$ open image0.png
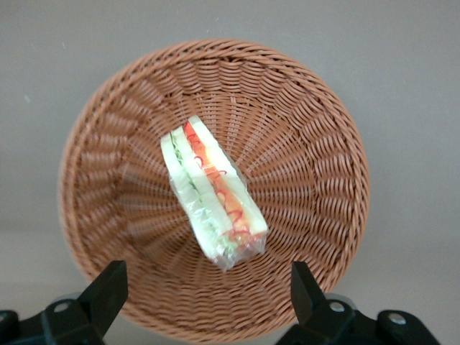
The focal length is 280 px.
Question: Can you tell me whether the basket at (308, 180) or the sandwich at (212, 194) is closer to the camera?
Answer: the sandwich

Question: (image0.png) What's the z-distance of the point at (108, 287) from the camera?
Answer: 127 mm

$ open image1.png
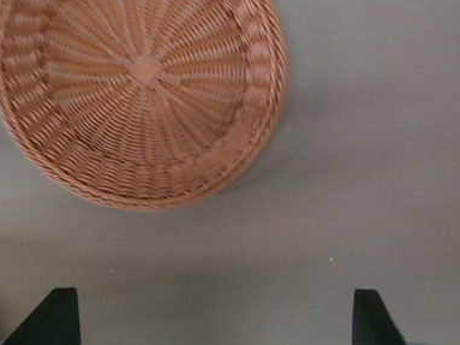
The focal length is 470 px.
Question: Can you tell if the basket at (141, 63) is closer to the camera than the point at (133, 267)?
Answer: yes

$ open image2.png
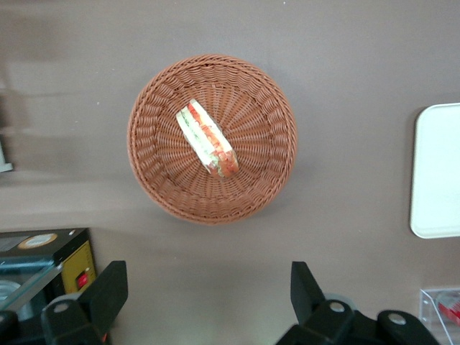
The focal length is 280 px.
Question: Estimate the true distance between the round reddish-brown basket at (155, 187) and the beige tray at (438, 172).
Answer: 545 mm

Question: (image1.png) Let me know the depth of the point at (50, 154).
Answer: 498 mm

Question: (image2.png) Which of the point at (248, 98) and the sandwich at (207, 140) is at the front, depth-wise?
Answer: the sandwich at (207, 140)

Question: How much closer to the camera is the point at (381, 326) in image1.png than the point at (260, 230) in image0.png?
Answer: 71 mm

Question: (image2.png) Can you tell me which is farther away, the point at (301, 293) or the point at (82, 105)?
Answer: the point at (82, 105)

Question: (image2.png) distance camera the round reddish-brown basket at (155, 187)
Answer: 506 mm

